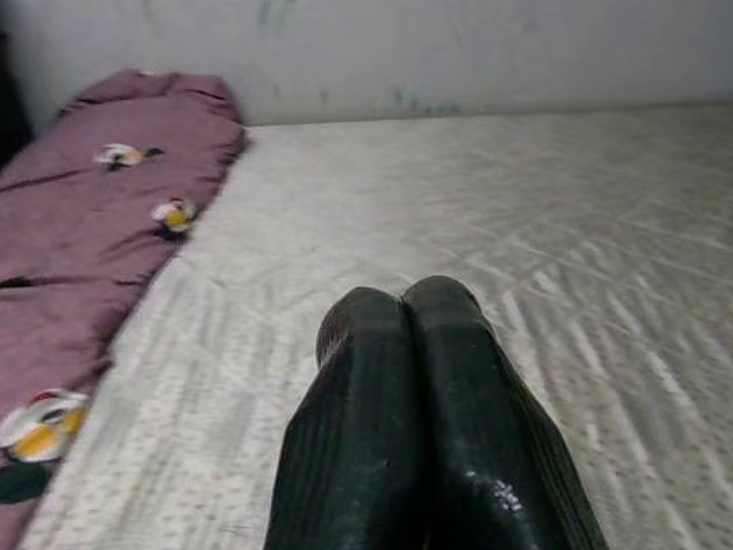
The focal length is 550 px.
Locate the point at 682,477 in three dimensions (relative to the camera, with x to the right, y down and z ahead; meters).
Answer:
(0.288, 0.185, 0.507)

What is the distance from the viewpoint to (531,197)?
970 mm

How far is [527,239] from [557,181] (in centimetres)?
21.9

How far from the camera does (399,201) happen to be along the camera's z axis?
982 mm

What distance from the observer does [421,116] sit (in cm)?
135.9

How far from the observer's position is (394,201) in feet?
3.228

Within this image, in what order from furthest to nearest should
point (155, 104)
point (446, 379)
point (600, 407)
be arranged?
point (155, 104), point (600, 407), point (446, 379)

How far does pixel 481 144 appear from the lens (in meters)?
1.182

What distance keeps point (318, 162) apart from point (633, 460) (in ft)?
2.707

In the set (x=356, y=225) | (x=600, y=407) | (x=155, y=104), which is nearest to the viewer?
(x=600, y=407)

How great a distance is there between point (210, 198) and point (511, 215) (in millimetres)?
548

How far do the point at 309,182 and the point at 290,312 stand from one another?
0.400 m

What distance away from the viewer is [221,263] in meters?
0.850

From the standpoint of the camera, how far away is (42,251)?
34.09 inches

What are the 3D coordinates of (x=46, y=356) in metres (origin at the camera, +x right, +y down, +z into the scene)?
(-0.382, 0.097, 0.648)

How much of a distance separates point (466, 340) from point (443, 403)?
0.012 m

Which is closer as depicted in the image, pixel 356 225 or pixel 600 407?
pixel 600 407

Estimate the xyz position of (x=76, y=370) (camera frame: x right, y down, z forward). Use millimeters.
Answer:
(-339, 111, 636)

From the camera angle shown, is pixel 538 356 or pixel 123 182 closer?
pixel 538 356

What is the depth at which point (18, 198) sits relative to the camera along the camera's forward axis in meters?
1.018

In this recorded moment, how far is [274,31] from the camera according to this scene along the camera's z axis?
1263mm

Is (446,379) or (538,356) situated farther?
(538,356)

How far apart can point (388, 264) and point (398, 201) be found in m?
0.202
